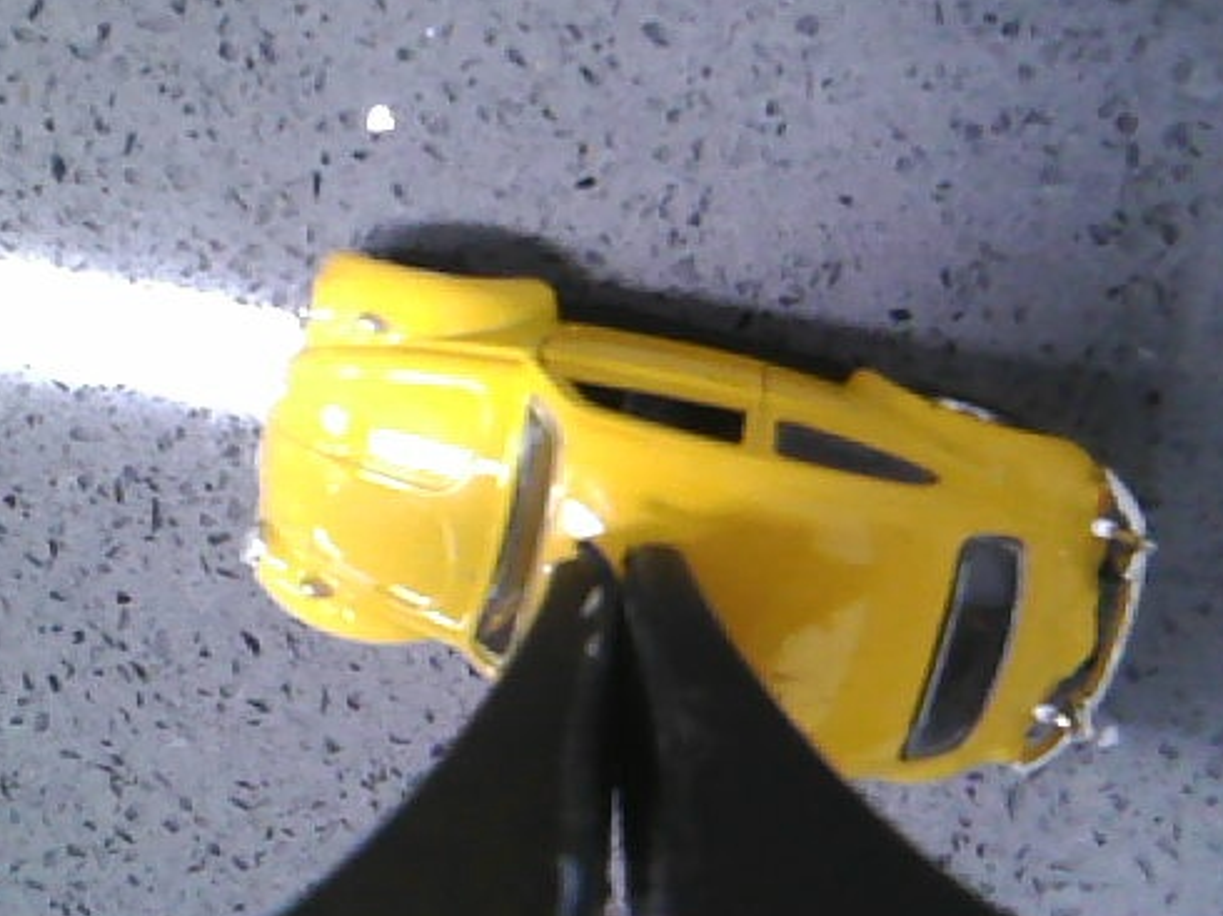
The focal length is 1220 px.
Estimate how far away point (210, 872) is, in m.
0.175
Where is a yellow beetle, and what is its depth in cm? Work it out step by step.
Position in the image: (922, 567)
Opposite edges: (272, 412), (1124, 645)
Size in the image = sqrt((1124 - 272)^2 + (645 - 412)^2) = 883 px
True size ≈ 10.3 cm
Distance from the camera = focal length * true size / size in the image = 1220 * 10.3 / 883 = 14.2 cm
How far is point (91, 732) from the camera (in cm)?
17.4
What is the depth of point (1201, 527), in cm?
15.9
